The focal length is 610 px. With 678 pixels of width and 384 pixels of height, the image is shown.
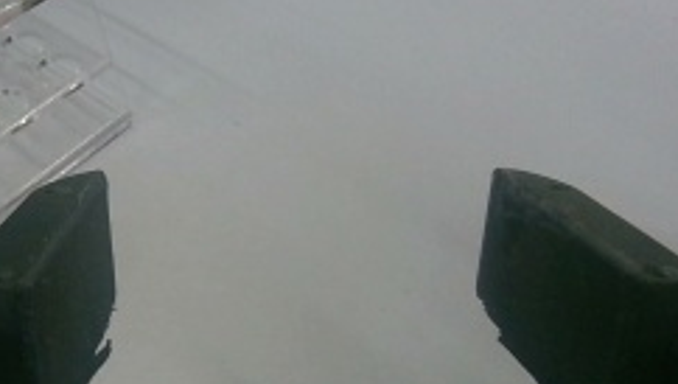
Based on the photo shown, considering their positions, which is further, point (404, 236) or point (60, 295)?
point (404, 236)

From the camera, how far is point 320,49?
0.276m

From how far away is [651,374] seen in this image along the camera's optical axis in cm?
7.7

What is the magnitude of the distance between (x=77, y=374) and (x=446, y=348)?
0.131 meters

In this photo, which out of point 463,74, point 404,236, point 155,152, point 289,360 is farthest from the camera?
point 463,74

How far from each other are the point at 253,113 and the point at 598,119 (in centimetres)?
13.4

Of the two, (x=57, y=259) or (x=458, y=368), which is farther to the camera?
(x=458, y=368)

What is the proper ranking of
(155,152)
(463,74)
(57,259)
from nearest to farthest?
(57,259) → (155,152) → (463,74)

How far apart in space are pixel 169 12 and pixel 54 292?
247 mm

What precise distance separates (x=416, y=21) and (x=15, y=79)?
0.575ft

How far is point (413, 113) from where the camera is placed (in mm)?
252

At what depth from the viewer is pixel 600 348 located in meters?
0.079

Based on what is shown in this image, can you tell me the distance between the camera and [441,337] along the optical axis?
0.623 feet

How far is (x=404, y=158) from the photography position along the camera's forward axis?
0.236 m

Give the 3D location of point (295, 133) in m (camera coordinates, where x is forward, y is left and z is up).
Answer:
(0.243, 0.018, 0.023)

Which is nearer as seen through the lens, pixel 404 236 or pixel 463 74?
pixel 404 236

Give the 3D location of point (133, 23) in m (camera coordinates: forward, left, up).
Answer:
(0.287, 0.100, 0.082)

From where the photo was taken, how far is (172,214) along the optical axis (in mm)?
216

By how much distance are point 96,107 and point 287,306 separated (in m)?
0.124

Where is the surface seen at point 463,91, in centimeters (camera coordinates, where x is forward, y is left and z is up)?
(26.0, -5.0, 4.1)

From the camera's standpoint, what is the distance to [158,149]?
236 mm

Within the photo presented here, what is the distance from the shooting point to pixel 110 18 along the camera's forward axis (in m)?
0.290

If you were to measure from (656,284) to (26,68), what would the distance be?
0.720 ft
